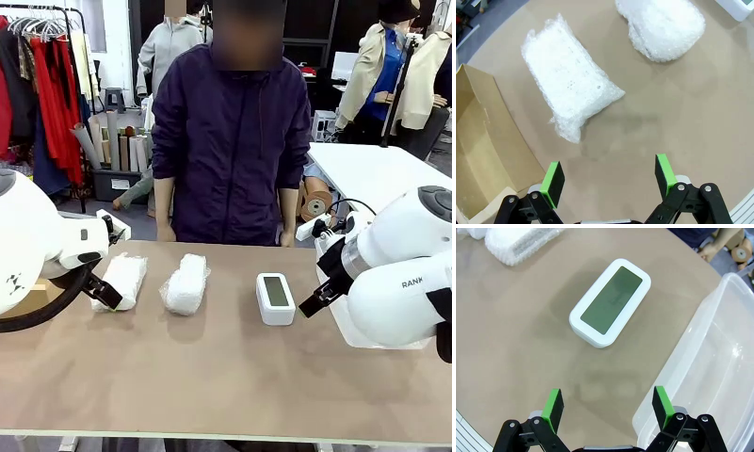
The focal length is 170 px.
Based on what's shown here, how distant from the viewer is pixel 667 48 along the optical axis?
0.615 ft

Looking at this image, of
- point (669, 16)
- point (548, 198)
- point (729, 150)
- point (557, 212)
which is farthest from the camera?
point (557, 212)

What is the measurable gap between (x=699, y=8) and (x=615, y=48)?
191mm

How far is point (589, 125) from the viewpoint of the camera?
0.835ft

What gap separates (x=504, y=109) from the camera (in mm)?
270

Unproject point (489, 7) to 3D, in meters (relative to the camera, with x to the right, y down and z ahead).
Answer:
(-1.689, -1.547, 1.629)

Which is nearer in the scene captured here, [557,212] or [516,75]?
[557,212]

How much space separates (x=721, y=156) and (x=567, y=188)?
0.25 m

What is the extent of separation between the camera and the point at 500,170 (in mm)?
270

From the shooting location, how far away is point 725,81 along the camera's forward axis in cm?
22.8

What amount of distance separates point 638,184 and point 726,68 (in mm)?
240

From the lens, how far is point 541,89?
214mm

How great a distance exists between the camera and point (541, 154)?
26.3 centimetres

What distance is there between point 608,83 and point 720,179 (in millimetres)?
231

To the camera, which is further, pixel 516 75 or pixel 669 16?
pixel 516 75

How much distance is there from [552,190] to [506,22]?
395mm

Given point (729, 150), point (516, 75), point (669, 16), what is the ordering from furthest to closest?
1. point (516, 75)
2. point (729, 150)
3. point (669, 16)

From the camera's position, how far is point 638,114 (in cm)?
24.6

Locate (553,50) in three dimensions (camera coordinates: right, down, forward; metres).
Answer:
(-0.075, -0.090, 0.218)

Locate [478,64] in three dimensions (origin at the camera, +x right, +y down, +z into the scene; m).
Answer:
(-0.306, -0.120, 0.311)

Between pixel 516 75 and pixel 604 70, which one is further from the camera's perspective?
pixel 516 75

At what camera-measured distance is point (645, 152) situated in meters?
0.24

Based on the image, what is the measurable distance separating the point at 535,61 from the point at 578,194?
0.698ft
